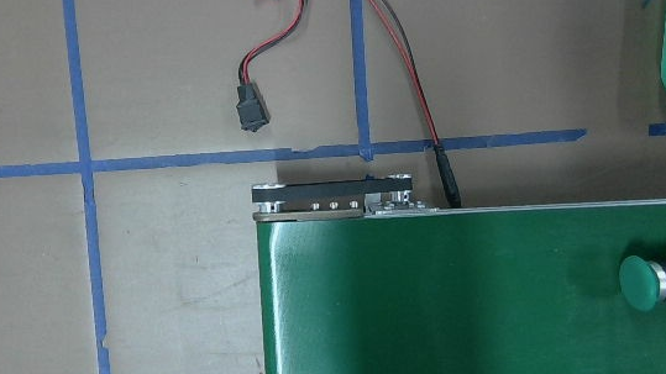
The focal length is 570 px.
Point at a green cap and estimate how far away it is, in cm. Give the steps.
Pixel: (638, 278)
Opposite edges: (639, 257), (639, 309)
Size in pixels = 309 - 257 = 52 px
Physical size ≈ 3.8 cm
Distance = focal length * physical size / size in pixels = 570 * 3.8 / 52 = 41.7 cm
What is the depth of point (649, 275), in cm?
39.4
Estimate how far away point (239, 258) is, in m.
0.49
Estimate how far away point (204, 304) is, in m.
0.50
